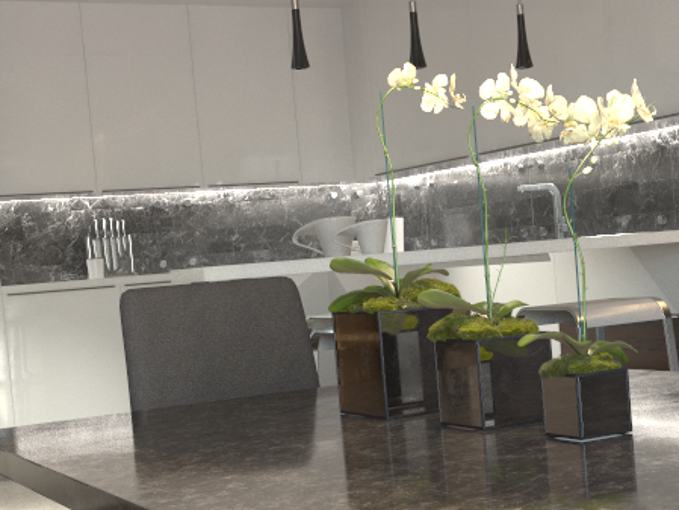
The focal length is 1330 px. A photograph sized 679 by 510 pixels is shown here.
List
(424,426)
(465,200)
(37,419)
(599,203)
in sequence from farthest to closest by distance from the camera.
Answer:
1. (465,200)
2. (37,419)
3. (599,203)
4. (424,426)

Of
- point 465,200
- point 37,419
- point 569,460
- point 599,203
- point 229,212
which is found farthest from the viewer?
point 229,212

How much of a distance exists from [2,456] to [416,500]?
2.87ft

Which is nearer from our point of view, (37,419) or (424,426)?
(424,426)

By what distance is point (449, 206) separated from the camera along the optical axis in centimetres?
774

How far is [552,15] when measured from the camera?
6.15 meters

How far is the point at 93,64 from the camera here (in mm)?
7436

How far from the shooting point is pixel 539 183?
6.91 m

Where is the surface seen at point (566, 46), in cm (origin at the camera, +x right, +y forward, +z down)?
(104, 607, -95)

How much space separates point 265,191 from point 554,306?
4416 mm

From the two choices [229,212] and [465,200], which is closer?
[465,200]

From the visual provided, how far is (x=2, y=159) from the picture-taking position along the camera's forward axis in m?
7.20

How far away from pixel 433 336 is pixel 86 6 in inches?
240

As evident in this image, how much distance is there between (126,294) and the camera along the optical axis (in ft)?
8.46

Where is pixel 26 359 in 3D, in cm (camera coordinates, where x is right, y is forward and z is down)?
(-161, 695, 54)

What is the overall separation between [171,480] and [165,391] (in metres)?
1.09

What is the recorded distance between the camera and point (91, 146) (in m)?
7.41

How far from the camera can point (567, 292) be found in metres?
5.58

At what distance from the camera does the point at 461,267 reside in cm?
635

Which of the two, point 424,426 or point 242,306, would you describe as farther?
point 242,306

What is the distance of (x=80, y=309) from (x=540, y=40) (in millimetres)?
2767

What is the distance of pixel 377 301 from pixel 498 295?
4.29 metres

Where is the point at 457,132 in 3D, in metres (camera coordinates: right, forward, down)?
(0.62, 6.98, -0.64)
